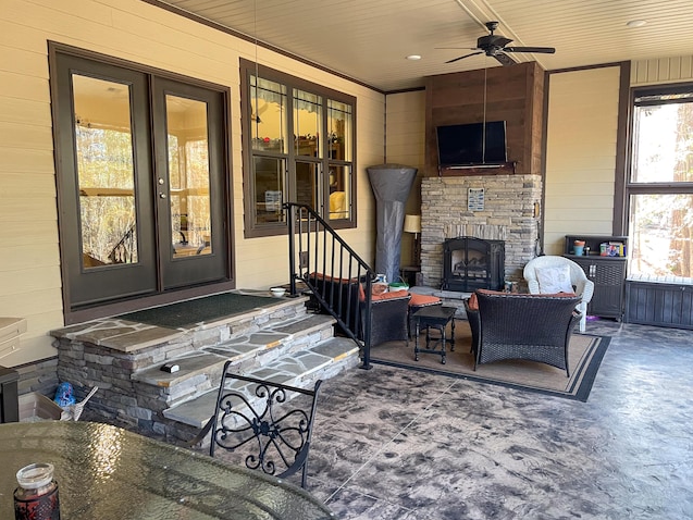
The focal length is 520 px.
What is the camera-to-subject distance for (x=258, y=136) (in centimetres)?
589

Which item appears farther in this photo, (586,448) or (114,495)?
(586,448)

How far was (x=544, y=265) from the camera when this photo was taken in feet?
21.7

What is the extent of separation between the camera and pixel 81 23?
4.00 m

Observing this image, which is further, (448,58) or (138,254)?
(448,58)

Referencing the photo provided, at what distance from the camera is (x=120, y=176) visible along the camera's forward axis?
4.46 metres

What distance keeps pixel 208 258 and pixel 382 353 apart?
2069mm

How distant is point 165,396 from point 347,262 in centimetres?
441

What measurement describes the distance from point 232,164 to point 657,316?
552 cm

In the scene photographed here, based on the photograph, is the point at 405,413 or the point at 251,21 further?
the point at 251,21

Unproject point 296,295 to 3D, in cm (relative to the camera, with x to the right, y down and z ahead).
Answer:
(-51, 36, 528)

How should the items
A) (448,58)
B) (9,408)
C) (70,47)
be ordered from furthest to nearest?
(448,58) → (70,47) → (9,408)

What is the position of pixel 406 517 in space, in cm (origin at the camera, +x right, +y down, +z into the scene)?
(30, 129, 259)

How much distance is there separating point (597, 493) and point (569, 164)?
539 cm

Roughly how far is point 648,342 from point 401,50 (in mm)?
4414

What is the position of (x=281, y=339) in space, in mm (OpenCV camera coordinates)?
(-560, 686, 4419)

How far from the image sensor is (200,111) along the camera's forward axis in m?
5.20

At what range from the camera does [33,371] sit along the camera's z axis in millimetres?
3768

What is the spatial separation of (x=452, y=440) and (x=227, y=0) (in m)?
4.11

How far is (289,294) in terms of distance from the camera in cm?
533

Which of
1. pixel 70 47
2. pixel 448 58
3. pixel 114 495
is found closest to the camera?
pixel 114 495

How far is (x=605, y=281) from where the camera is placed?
6723mm

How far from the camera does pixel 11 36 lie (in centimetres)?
356
